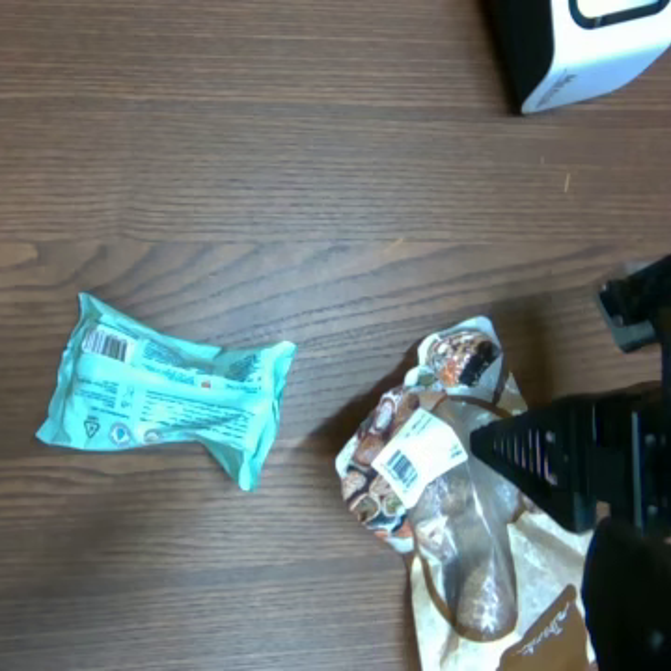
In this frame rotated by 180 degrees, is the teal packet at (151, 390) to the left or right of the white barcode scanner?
right
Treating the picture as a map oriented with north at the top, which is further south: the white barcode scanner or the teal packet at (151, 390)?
the teal packet
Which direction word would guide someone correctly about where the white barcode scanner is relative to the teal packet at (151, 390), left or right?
right
